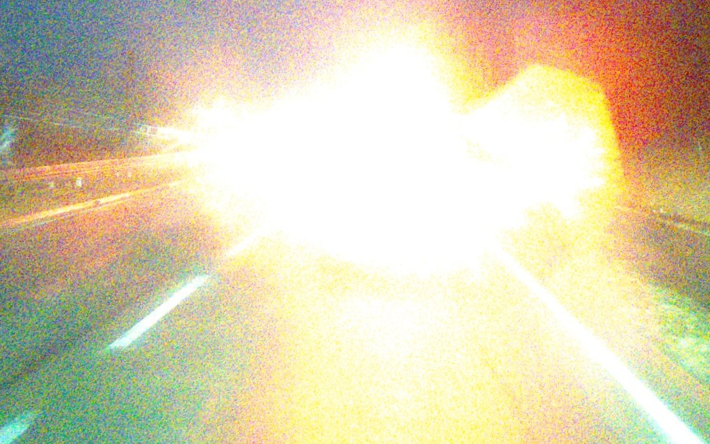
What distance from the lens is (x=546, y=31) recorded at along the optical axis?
2048 inches

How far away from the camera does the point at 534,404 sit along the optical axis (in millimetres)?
6586

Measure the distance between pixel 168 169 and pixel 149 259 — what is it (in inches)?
842

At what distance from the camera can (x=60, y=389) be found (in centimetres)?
695

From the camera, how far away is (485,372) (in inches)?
290

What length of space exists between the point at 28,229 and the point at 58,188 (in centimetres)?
692

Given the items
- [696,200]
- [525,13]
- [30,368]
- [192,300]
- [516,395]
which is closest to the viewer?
[516,395]

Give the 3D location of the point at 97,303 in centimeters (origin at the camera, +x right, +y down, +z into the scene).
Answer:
(-236, 71, 1037)

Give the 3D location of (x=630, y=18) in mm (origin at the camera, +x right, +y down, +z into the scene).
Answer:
(10209, -7202, 39982)

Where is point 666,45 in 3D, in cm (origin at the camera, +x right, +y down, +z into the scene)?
(920, -495, 3169)

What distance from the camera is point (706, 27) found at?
26.8m

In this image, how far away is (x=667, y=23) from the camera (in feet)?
113

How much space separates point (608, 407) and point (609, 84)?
115ft

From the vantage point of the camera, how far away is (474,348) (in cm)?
820

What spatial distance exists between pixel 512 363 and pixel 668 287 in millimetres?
3074

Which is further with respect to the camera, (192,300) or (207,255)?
(207,255)

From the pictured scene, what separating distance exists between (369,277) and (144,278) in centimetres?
248

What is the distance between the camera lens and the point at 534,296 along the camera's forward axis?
35.9ft

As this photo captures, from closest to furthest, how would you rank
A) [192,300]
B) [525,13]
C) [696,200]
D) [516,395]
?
[516,395]
[192,300]
[696,200]
[525,13]

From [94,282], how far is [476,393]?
224 inches

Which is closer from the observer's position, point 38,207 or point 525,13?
point 38,207

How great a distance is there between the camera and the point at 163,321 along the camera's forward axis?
30.7ft
